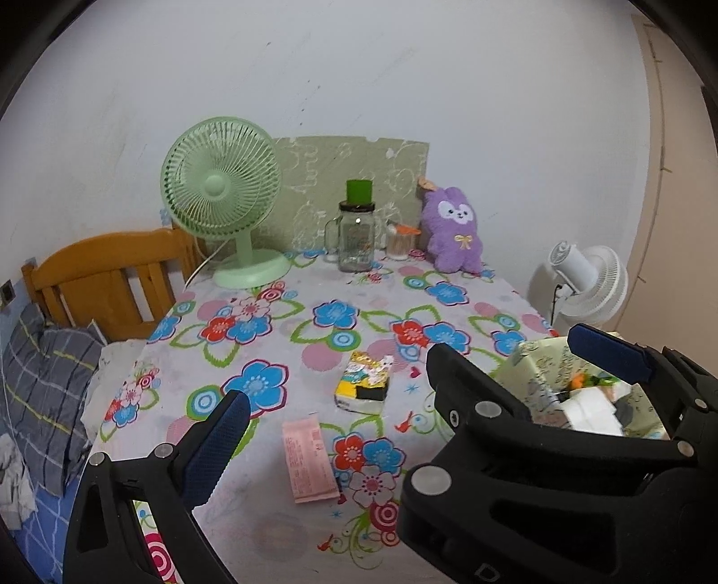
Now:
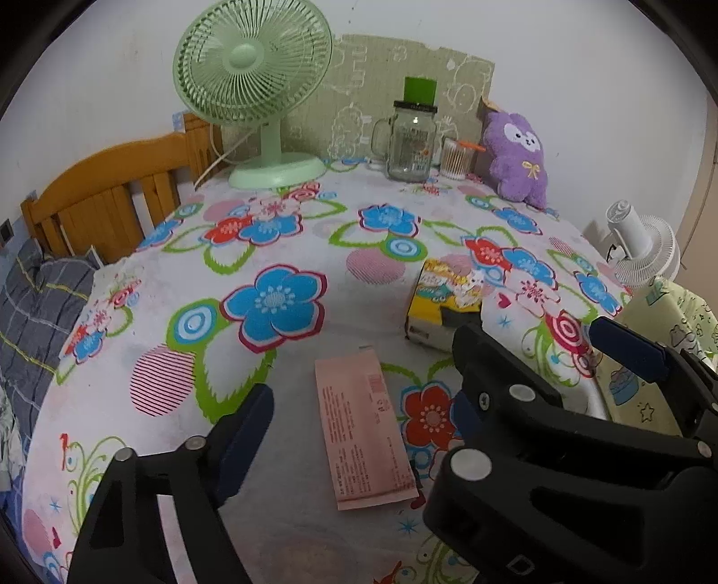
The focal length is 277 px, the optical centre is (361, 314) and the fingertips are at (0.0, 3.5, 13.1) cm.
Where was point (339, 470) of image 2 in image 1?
[295, 481]
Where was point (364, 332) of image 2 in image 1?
[311, 404]
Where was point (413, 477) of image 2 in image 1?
[336, 485]
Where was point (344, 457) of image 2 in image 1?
[297, 474]
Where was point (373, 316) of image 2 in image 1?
[317, 393]
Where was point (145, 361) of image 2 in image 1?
[174, 427]
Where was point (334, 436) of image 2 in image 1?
[292, 464]
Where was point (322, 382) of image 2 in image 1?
[285, 435]
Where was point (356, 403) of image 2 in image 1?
[304, 446]
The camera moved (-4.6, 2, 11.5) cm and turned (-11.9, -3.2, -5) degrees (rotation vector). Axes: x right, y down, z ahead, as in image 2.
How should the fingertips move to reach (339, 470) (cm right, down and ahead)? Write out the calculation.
In image 1: (295, 481)
Lens distortion: too large to triangulate
Estimated depth ≈ 11.7 cm
Right of the camera ≈ -1.1 cm
Down from the camera ≈ 7.4 cm
From the fingertips = (right, down, depth) - fingertips = (-1.1, 7.4, 11.7) - (0.0, 3.5, 13.1) = (-1.1, 3.9, -1.4) cm
If I closed now, would that point be between the fingertips? no
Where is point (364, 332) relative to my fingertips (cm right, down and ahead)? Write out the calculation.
In image 1: (311, 404)
Lens distortion: too large to triangulate
Estimated depth ≈ 19.0 cm
Right of the camera = (x - centre x) × depth / focal length = (364 - 361) × 19.0 / 277 = 0.2 cm
Down from the camera = (y - centre y) × depth / focal length = (332 - 314) × 19.0 / 277 = 1.2 cm
From the fingertips = (right, down, depth) - fingertips = (0.2, 1.2, 19.0) - (0.0, 3.5, 13.1) = (0.2, -2.3, 5.9) cm
If I closed now, would that point be between the fingertips? no
